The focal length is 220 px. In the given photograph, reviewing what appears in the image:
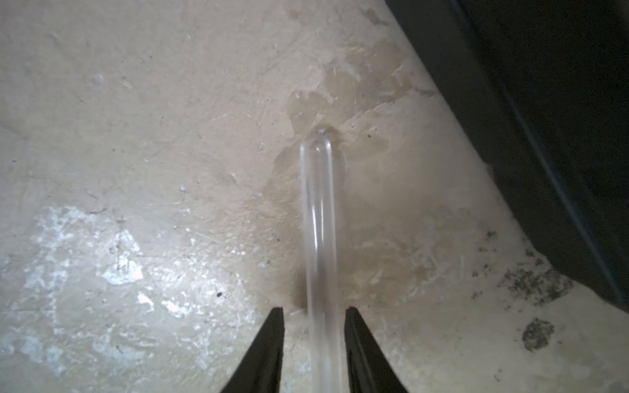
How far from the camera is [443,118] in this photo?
10.4cm

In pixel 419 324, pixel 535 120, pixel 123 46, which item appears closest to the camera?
pixel 535 120

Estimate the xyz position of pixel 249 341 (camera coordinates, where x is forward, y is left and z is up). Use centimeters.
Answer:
(10.9, 3.1, -6.7)

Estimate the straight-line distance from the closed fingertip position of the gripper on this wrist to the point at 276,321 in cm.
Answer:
2.0

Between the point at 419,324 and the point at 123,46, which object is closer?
the point at 123,46

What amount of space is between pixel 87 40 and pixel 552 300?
0.825 ft

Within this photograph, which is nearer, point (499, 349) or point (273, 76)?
point (273, 76)

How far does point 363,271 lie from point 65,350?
0.473 feet

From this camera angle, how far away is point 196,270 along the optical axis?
103 millimetres

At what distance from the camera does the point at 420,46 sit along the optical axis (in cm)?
9.1

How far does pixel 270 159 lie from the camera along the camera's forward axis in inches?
3.94

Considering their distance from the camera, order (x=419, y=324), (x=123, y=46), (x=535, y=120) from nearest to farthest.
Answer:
1. (x=535, y=120)
2. (x=123, y=46)
3. (x=419, y=324)

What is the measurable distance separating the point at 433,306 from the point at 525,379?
0.074 metres

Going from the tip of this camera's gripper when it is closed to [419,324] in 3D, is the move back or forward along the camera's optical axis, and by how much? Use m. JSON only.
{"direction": "forward", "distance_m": 0.021}

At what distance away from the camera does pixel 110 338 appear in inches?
4.07

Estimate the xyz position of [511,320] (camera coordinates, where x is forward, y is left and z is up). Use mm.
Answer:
(120, -109, -64)

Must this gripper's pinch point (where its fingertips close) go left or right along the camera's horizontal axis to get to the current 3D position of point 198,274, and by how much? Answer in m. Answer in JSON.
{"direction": "left", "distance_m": 0.054}

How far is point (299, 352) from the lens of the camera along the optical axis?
0.112 metres

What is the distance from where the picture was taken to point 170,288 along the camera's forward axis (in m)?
0.103

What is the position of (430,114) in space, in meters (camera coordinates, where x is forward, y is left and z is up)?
(0.104, -0.055, 0.036)

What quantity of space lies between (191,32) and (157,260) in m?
0.094

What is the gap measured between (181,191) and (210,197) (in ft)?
0.042

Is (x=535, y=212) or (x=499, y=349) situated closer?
(x=535, y=212)

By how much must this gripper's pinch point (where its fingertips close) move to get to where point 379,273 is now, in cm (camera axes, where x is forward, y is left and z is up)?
(1.6, -3.3, 1.4)

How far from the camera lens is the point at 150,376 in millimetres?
107

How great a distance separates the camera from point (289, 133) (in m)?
0.099

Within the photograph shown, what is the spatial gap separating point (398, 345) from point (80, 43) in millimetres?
193
